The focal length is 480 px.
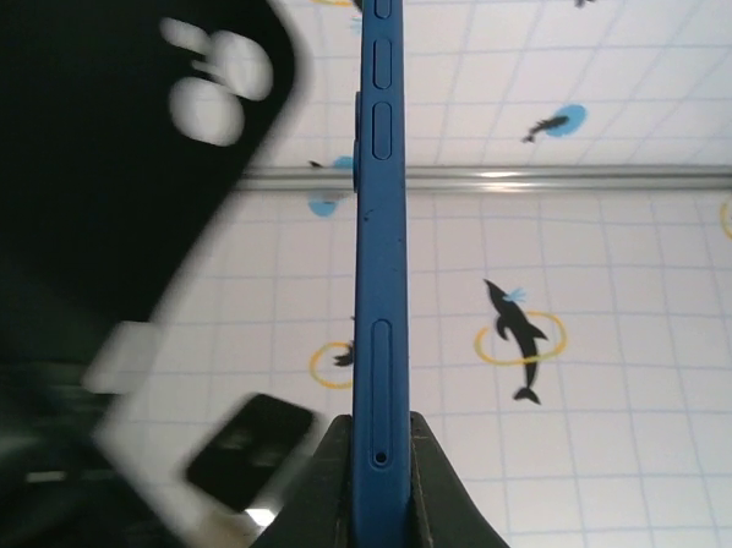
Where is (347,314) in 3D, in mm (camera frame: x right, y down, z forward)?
(-28, 60, 710)

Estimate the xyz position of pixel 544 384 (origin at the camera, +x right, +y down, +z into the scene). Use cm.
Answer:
(25.3, 15.7, 67.8)

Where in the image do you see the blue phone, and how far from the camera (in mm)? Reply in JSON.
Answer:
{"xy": [381, 223], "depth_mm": 79}

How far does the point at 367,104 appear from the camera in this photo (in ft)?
0.285

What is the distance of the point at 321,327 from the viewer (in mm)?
704

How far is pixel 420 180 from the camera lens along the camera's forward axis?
75.3 cm

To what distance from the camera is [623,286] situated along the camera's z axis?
0.724 meters

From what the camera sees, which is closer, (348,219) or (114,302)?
(114,302)

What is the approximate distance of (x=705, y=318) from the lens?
70.8 centimetres

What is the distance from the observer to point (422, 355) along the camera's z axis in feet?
2.267

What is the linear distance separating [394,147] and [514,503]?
2.175 ft

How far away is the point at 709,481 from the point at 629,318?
0.236m

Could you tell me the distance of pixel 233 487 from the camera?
151mm

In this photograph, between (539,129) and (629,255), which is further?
(629,255)

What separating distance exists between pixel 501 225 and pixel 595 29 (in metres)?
0.311

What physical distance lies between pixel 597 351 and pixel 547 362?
77 mm

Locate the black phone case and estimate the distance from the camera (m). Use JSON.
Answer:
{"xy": [103, 137], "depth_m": 0.106}

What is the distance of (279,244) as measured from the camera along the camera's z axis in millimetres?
746

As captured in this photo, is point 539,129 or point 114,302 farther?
point 539,129
